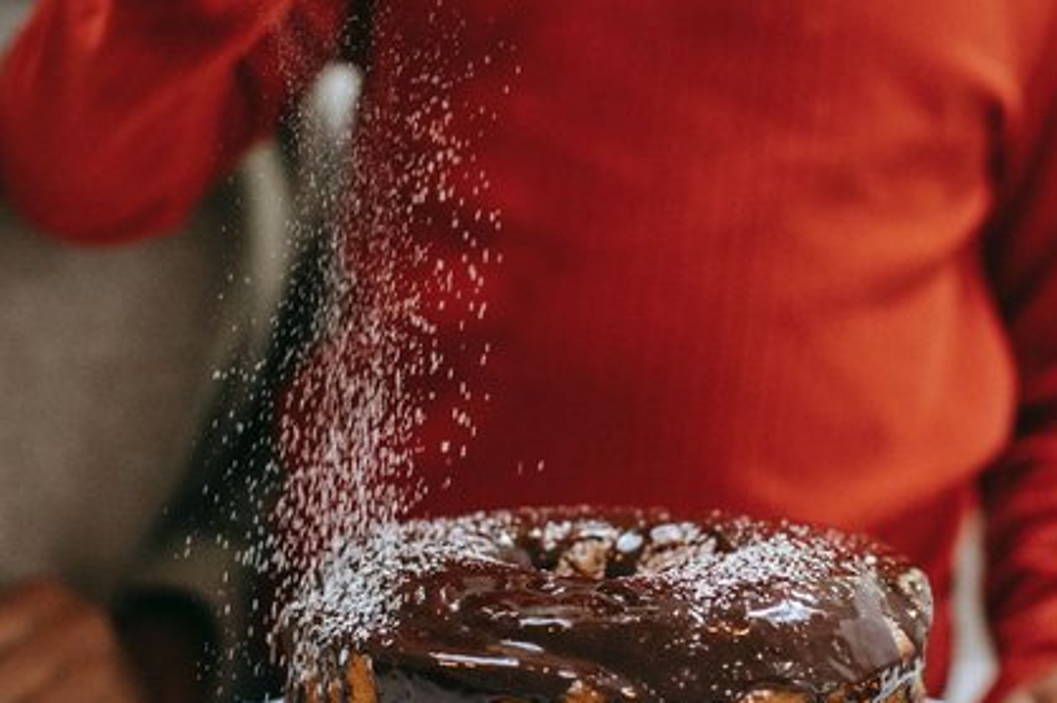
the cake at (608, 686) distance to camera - 32 in
